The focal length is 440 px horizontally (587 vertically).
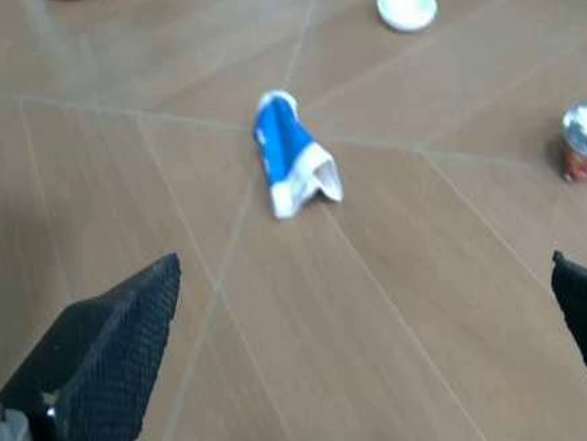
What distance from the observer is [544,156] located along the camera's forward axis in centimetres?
52.3

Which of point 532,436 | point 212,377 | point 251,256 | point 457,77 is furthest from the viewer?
point 457,77

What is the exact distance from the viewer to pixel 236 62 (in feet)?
2.229

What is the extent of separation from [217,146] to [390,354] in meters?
0.313

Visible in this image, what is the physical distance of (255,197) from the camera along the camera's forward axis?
0.531 meters

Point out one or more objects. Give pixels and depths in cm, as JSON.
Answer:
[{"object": "white disc", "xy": [406, 3], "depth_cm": 69.1}, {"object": "crushed blue-white can", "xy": [294, 168], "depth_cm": 47.4}]

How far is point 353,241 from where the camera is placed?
0.483 m

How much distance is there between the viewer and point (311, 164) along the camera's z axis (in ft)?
1.502

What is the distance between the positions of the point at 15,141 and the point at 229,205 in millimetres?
335

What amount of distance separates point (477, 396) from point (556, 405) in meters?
0.070

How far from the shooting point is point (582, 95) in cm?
57.4

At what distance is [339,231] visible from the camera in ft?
1.615

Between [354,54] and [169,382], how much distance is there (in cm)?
44.9

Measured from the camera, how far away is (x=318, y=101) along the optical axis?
615 millimetres

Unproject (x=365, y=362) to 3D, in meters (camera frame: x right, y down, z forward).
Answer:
(0.069, 0.103, 0.406)

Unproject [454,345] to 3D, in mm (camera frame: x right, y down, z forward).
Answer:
(158, 91, 405)

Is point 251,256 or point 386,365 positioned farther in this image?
point 251,256

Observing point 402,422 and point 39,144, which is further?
point 39,144
